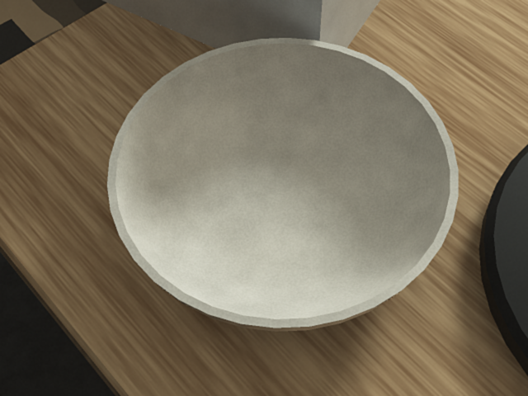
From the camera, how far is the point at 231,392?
265 millimetres

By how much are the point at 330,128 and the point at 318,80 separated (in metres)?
0.020

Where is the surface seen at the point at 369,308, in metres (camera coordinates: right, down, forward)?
(0.034, 0.036, 0.244)

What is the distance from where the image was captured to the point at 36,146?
0.325m

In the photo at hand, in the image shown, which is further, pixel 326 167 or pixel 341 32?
pixel 341 32

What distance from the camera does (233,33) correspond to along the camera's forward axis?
33.8 cm

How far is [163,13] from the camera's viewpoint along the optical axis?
0.354 meters

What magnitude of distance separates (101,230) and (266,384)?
0.091m

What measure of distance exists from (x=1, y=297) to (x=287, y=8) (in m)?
0.769

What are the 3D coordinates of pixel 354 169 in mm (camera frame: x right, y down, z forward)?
(37, -12, 310)

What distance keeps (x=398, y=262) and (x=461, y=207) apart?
0.159 feet

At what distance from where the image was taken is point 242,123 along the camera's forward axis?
319 millimetres

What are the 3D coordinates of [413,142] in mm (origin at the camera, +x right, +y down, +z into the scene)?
(59, -22, 296)

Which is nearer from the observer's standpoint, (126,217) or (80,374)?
(126,217)

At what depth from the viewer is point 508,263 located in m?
0.275

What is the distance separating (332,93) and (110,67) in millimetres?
105

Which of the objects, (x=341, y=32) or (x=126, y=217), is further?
(x=341, y=32)

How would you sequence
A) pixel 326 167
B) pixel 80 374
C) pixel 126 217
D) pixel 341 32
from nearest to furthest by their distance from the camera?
pixel 126 217, pixel 326 167, pixel 341 32, pixel 80 374

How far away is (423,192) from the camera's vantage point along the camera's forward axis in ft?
0.940

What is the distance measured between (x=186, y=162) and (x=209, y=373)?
0.285ft

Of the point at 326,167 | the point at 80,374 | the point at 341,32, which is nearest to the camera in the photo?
the point at 326,167

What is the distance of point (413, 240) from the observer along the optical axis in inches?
10.87

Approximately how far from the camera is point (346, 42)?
1.138 ft
